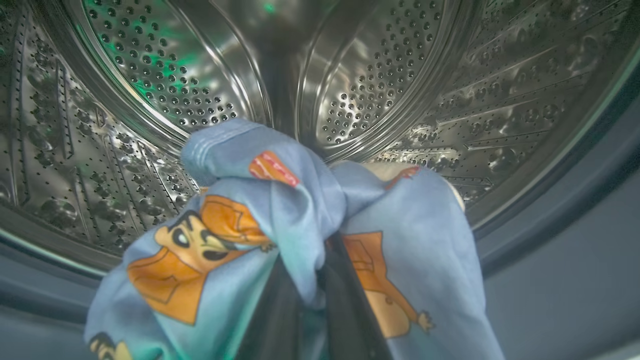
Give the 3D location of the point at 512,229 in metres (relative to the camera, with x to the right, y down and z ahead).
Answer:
(0.107, 0.033, 0.131)

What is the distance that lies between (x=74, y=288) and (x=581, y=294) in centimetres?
24.6

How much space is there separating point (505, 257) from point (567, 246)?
0.092 feet

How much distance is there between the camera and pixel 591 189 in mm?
107

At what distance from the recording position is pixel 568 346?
0.315 feet

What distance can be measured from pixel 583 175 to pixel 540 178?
1.8cm

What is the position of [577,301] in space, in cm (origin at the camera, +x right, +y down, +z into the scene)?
(11.2, 5.7, 9.9)

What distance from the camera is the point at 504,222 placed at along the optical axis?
13.6 cm

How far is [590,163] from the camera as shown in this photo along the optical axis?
11.0 centimetres

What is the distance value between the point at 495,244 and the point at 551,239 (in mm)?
26

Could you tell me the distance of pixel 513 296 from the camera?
12.0 cm

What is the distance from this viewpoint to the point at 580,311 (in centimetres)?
9.7

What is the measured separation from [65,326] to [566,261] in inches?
9.35

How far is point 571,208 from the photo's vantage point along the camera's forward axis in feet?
0.37

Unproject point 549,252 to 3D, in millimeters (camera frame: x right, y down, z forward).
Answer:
(112, 40, 114)

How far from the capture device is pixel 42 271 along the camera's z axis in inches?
4.68

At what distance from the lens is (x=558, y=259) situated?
110mm
